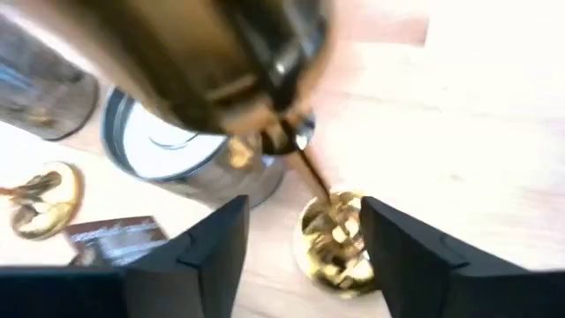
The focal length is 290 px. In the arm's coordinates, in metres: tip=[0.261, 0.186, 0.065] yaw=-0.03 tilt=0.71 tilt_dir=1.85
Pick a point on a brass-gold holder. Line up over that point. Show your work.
Brass-gold holder: pixel (340, 243)
Spot straight below the gripper: (329, 223)
Gap right in the picture ≈ 0.006 m
Gap up in the picture ≈ -0.013 m
Picture right, in the arm's axes = (cos(yaw), sin(yaw)) = (cos(-0.03), sin(-0.03)) = (1.000, -0.030)
Picture up, in the arm's axes = (-sin(yaw), cos(yaw)) = (0.030, 1.000)
Move = gap right × picture right + gap up × picture up = 0.006 × (1.000, -0.030) + (-0.013) × (0.030, 1.000) = (0.006, -0.013) m
Goal = tip + move = (0.261, 0.186) + (0.006, -0.013) = (0.267, 0.173) m
Distance to move = √(0.006² + (-0.013)²) = 0.014 m
Lined up before the move (within 0.02 m)? 0.014 < 0.02, so yes
